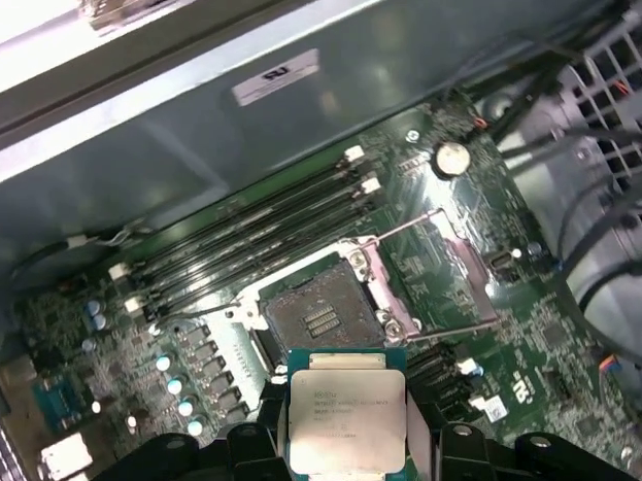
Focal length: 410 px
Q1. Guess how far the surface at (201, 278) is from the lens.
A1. 243 mm.

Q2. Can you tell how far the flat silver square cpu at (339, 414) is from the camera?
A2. The depth is 150 mm.

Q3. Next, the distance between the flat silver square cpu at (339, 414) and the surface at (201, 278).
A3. My estimate is 129 mm.

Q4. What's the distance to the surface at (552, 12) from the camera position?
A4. Estimated at 212 mm.

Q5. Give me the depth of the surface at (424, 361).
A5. Close to 240 mm.

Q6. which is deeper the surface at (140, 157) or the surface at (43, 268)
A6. It's the surface at (43, 268).

